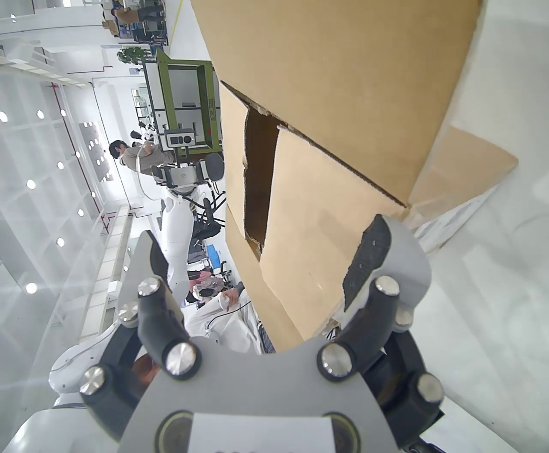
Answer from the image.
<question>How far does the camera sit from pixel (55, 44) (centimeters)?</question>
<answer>Roughly 377.8 cm.</answer>
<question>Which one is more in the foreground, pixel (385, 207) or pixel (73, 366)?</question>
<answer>Pixel (385, 207).</answer>
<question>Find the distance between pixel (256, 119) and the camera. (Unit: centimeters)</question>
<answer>Roughly 21.2 cm.</answer>
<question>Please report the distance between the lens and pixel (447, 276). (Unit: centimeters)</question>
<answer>Roughly 24.7 cm.</answer>
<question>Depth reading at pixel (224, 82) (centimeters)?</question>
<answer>Roughly 22.3 cm.</answer>
